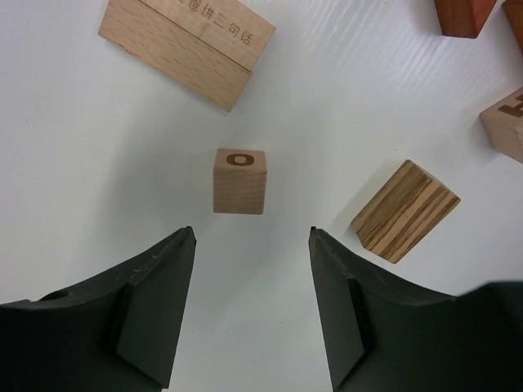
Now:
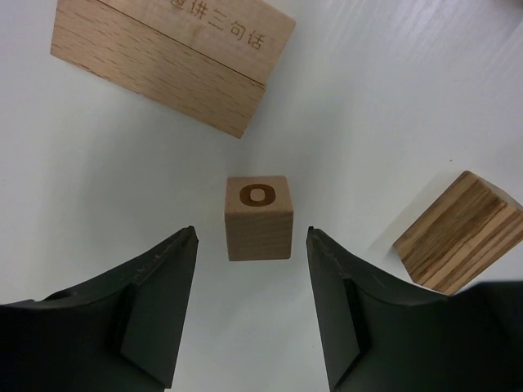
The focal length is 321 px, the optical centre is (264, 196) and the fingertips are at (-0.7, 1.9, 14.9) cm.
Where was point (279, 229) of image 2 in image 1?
[255, 186]
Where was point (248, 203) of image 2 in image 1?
[232, 163]
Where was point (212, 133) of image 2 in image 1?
[209, 109]
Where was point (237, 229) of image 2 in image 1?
[221, 182]
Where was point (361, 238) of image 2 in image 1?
[325, 213]
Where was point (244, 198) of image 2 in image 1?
[229, 160]
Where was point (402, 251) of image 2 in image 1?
[357, 226]
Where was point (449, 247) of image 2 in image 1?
[390, 216]
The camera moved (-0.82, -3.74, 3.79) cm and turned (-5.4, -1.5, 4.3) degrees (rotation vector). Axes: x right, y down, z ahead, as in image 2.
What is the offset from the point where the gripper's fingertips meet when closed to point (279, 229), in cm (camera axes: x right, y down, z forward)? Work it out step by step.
Match in image 1: (255, 186)
Lens distortion: small
Without the rotation = (255, 186) rotated by (5.4, 1.5, -4.3) degrees = (261, 156)
Parallax in y = 156 - 229 = -73 px
Pixels from centre = 156 - 196 = -40 px
Depth = (focal length * move down - pixels from centre * move ahead) / parallax = (321 * (-3.74) - (-40) * 3.79) / (-73) = (-1200.54 - (-151.6)) / (-73) = -1048.94 / (-73) = 14.4 cm
Right of the camera = (x - centre x) * depth / focal length = (279 - 264) * 14.4 / 321 = 0.7 cm
Down from the camera = (y - centre y) * depth / focal length = (229 - 196) * 14.4 / 321 = 1.5 cm
Offset = (right, down, depth) - fingertips = (0.7, 1.5, 14.4) - (-0.7, 1.9, 14.9) = (1.4, -0.4, -0.5) cm
Between the fingers? yes
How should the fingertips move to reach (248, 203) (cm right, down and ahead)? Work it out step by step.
Match in image 1: (232, 163)
Lens distortion: small
Without the rotation = (232, 163) rotated by (5.4, 1.5, -4.3) degrees = (237, 134)
Parallax in y = 134 - 203 = -69 px
Pixels from centre = 134 - 196 = -62 px
Depth = (focal length * move down - pixels from centre * move ahead) / parallax = (321 * (-3.74) - (-62) * 3.79) / (-69) = (-1200.54 - (-234.98)) / (-69) = -965.56 / (-69) = 14.0 cm
Right of the camera = (x - centre x) * depth / focal length = (248 - 264) * 14.0 / 321 = -0.7 cm
Down from the camera = (y - centre y) * depth / focal length = (203 - 196) * 14.0 / 321 = 0.3 cm
Offset = (right, down, depth) - fingertips = (-0.7, 0.3, 14.0) - (-0.7, 1.9, 14.9) = (0.0, -1.6, -0.9) cm
Between the fingers? maybe
